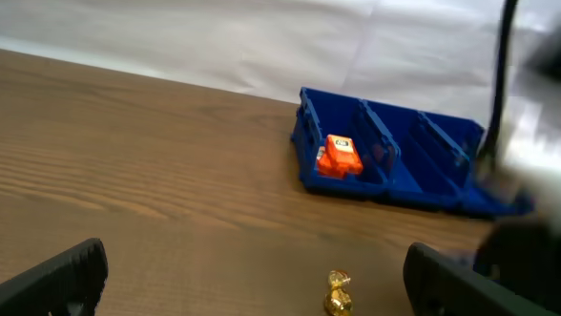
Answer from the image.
Say how the jaws should travel, in their own frame, to arrive at the gold candy near (337,302). Answer in centimetres. A rough figure will do. Reply in plain English.
Should be 7 cm right, 16 cm down and 11 cm forward.
